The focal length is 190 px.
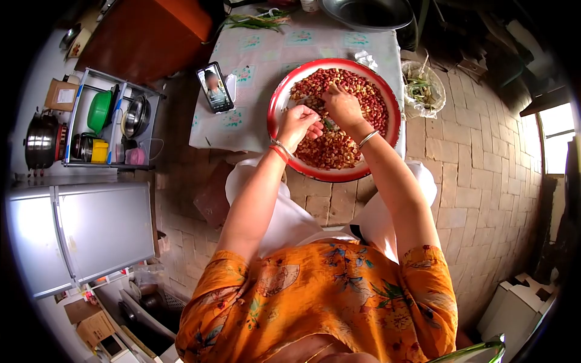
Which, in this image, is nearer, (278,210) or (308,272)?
(308,272)

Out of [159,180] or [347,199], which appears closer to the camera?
[347,199]

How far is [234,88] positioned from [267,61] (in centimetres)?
13.9

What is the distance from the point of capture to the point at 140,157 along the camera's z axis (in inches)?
41.47

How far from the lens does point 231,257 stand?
299 mm

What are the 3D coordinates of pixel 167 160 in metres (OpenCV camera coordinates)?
(-0.970, -0.170, 1.158)

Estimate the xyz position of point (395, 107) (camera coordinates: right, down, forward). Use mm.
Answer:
(258, -196, 407)

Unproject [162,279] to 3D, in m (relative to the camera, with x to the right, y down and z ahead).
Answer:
(-1.157, 0.839, 1.142)

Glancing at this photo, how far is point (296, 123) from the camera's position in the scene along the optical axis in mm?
374

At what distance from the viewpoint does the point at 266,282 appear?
0.253 m

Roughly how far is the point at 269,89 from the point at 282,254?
18.18 inches

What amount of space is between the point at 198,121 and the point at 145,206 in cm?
75.6

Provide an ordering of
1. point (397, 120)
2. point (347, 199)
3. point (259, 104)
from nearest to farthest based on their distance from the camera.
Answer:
point (397, 120)
point (259, 104)
point (347, 199)

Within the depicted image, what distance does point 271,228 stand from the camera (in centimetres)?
44.0

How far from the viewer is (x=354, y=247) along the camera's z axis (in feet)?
1.011

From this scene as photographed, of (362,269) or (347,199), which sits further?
(347,199)

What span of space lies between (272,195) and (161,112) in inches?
58.61

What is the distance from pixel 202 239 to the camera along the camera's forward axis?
1.066 meters

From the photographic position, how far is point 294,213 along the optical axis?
486 millimetres

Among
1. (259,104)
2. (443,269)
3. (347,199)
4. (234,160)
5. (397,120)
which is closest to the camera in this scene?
(443,269)

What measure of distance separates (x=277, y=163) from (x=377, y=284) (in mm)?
288

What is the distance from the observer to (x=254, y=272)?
29.4 cm

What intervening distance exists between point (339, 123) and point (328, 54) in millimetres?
267
